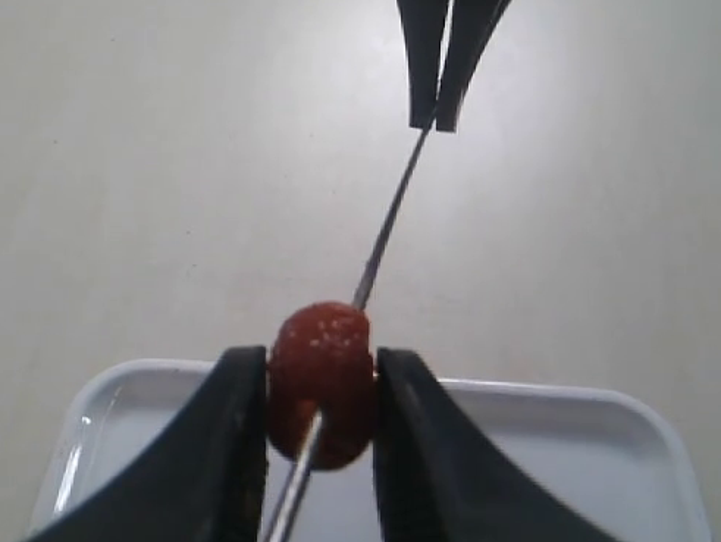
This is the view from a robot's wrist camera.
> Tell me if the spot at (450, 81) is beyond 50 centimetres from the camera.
Nope
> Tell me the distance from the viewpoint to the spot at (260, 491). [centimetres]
11.8
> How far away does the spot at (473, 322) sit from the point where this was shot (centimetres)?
36.0
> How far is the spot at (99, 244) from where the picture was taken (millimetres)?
375
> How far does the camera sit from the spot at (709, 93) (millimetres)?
479
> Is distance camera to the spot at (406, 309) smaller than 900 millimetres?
Yep
